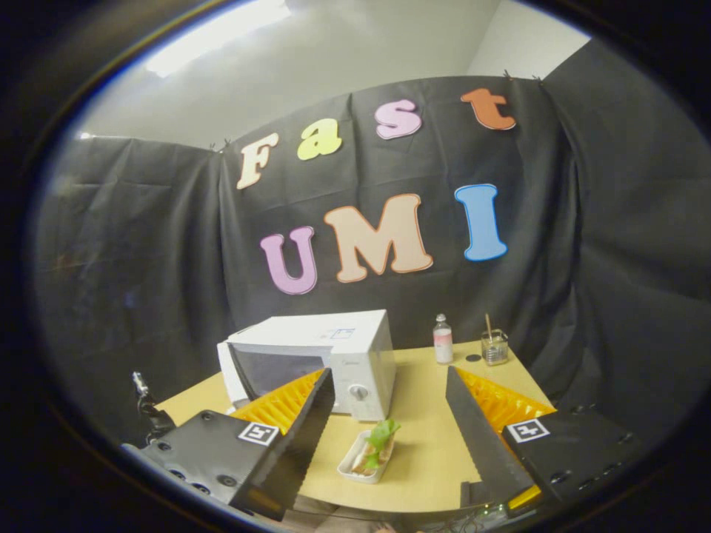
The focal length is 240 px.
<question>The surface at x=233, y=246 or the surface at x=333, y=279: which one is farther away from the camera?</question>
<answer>The surface at x=233, y=246</answer>
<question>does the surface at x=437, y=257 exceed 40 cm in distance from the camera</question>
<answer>Yes</answer>
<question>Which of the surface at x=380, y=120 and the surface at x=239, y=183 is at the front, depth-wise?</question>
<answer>The surface at x=380, y=120</answer>
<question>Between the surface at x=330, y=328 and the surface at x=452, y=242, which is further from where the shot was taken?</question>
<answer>The surface at x=452, y=242</answer>
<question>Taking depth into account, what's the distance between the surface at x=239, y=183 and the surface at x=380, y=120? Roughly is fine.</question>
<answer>80 cm</answer>
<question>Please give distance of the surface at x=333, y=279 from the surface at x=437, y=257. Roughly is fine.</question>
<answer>41 cm</answer>
